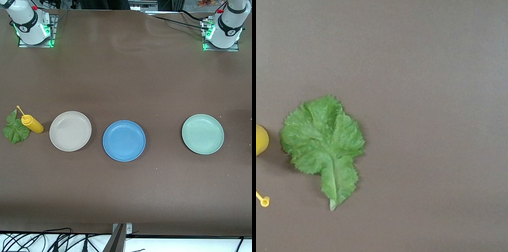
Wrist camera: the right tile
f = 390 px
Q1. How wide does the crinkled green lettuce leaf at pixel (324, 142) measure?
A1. about 14.2 centimeters

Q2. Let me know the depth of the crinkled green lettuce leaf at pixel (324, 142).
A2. about 57.0 centimeters

